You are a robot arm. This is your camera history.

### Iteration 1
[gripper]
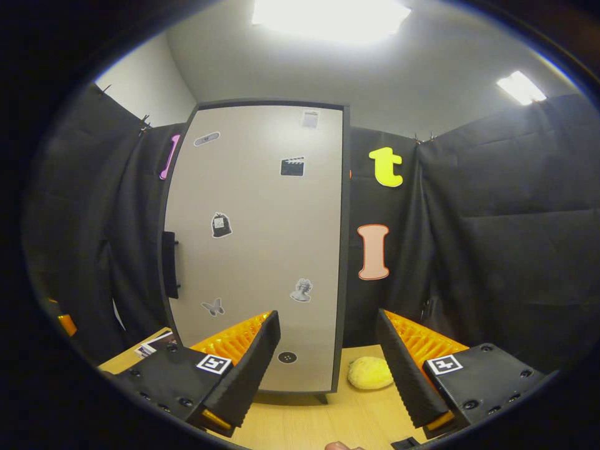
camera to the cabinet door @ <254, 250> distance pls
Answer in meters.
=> About 0.365 metres.

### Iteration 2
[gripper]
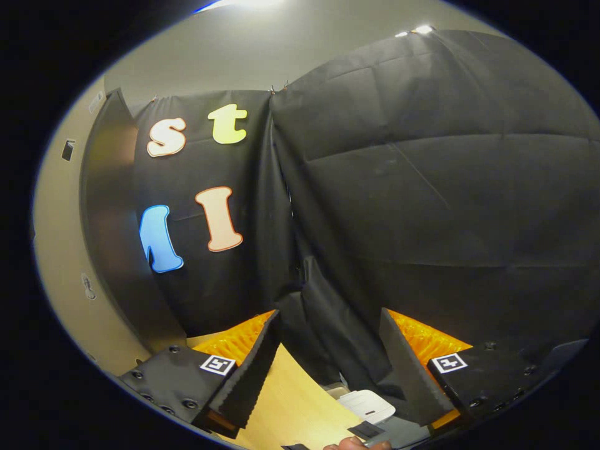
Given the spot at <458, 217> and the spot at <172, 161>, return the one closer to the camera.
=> The spot at <458, 217>.
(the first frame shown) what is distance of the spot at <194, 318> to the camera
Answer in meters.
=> About 0.347 metres.

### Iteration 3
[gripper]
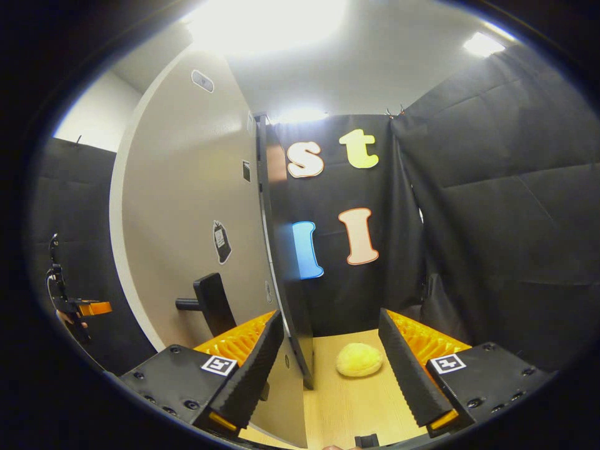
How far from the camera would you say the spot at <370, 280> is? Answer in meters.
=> About 0.912 metres.

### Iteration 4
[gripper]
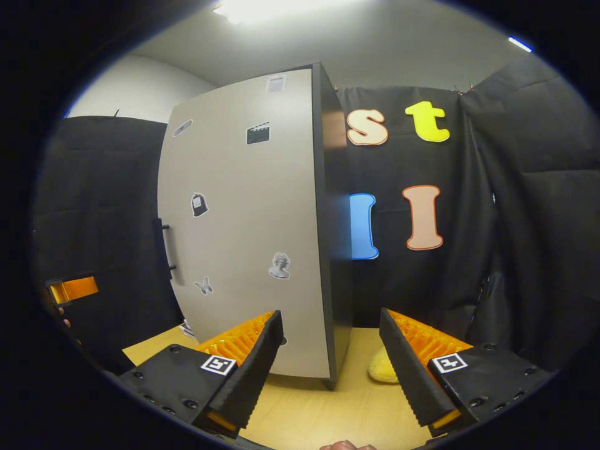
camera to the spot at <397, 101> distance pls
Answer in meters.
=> About 0.715 metres.
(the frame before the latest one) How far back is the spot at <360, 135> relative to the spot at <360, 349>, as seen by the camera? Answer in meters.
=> About 0.456 metres.
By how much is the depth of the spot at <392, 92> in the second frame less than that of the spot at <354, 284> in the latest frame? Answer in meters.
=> 0.384 metres.
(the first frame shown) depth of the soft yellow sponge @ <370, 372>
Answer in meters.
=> About 0.491 metres.
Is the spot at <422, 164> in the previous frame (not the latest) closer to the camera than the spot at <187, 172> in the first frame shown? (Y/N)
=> N.
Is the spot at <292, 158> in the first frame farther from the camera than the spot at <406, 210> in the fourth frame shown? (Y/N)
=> N.
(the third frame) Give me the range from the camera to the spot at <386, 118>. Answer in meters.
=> About 0.998 metres.
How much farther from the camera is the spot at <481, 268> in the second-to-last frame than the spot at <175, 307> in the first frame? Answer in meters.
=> 0.110 metres.
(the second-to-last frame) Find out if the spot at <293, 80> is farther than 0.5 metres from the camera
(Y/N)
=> Y.
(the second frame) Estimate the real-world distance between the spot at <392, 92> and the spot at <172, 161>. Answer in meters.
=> About 0.897 metres.
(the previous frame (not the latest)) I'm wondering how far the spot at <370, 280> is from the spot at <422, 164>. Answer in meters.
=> About 0.699 metres.
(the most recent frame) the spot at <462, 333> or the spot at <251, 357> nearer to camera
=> The spot at <251, 357>.
